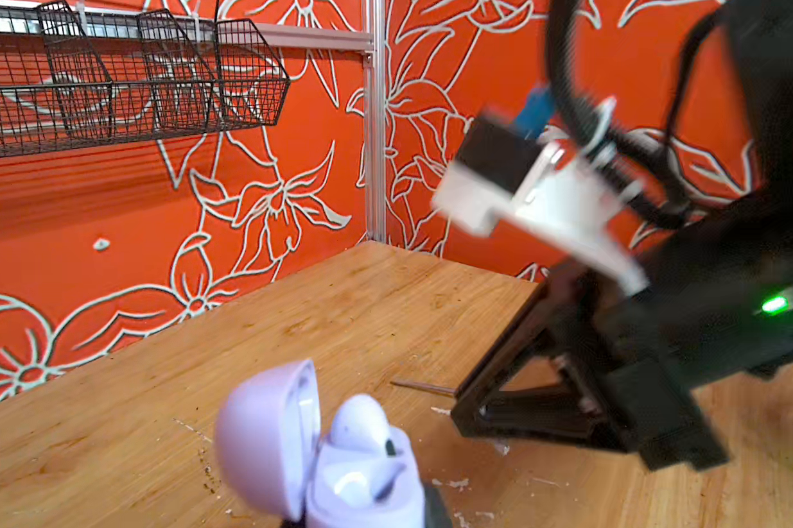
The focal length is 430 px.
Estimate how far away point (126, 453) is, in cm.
43.1
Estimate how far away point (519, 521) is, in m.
0.35
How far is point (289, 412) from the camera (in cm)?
8.1
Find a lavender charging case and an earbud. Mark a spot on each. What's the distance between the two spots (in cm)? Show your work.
Lavender charging case: at (347, 487), depth ≈ 7.4 cm
Earbud: at (360, 423), depth ≈ 8.4 cm
Difference across the image ≈ 0.7 cm
Depth difference = 8.4 − 7.4 = 1.0 cm
Straight-line distance = √(difference across the image² + depth difference²) = √(0.7² + 1.0²) = 1.2 cm
